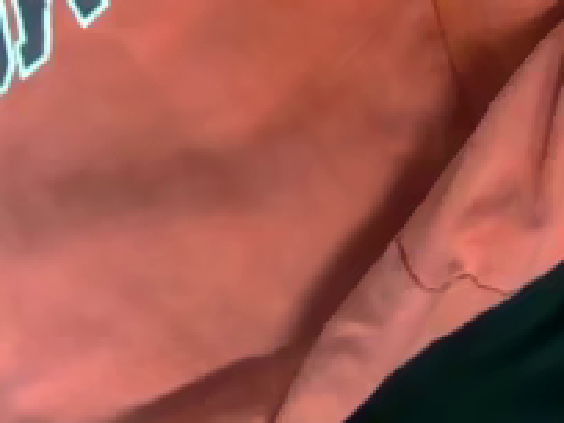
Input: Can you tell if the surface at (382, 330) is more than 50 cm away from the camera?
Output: no
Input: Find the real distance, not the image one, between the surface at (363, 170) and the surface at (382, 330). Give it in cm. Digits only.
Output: 4.0
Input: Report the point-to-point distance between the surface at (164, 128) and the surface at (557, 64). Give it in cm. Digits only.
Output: 10.1
